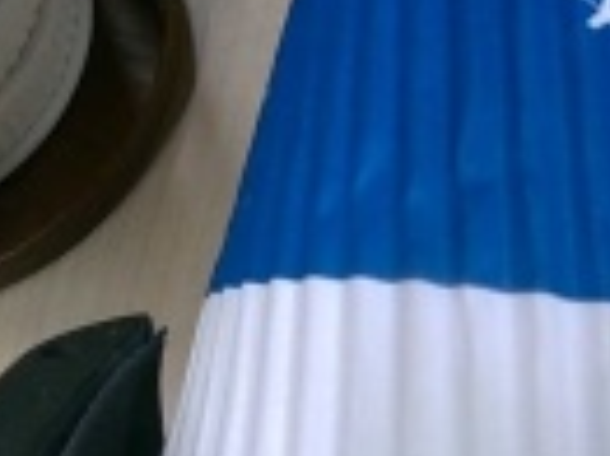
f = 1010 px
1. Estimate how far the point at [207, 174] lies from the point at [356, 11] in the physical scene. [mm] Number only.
132
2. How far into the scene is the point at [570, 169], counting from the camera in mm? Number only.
61
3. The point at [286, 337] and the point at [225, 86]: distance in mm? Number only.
145
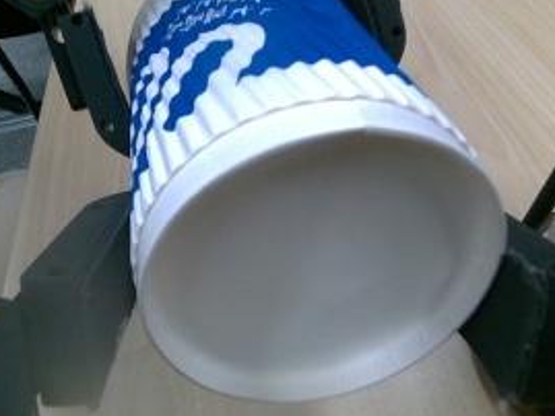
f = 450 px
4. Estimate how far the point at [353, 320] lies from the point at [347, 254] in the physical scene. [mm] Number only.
15
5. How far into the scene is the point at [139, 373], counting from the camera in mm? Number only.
179
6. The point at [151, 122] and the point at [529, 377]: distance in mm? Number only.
74
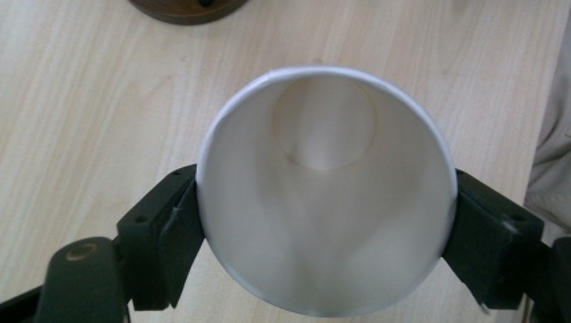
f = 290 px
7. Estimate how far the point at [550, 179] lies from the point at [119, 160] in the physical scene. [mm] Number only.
363
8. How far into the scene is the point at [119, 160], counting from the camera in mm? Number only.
180
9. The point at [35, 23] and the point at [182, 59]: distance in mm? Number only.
95
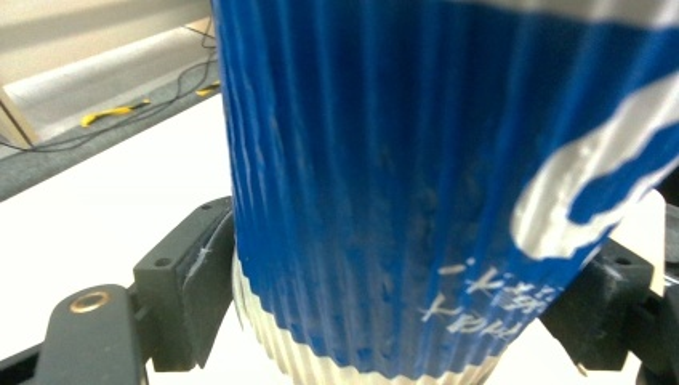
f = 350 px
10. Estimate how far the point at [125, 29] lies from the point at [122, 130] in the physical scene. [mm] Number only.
456
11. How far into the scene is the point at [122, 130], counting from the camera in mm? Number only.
1464
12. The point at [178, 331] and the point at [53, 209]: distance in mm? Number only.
390
